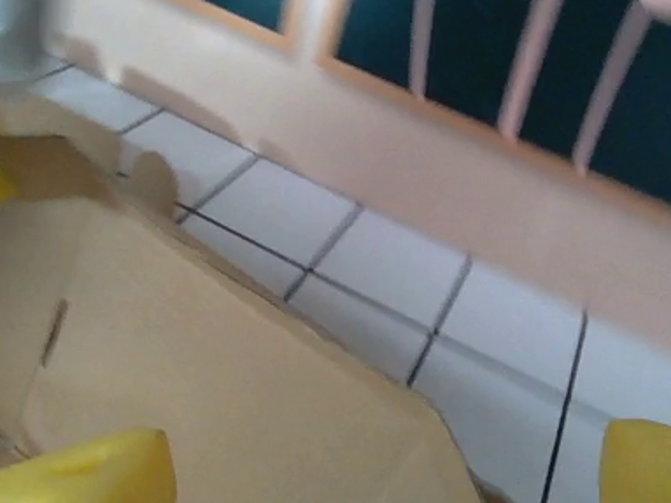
(1) From where this photo was taken, how far away is the box at x=58, y=321, in inches?
Solution: approx. 11.2 inches
(2) My fingers vs the box at x=58, y=321: how far apart, left to right, in inches?
Solution: 5.1 inches left
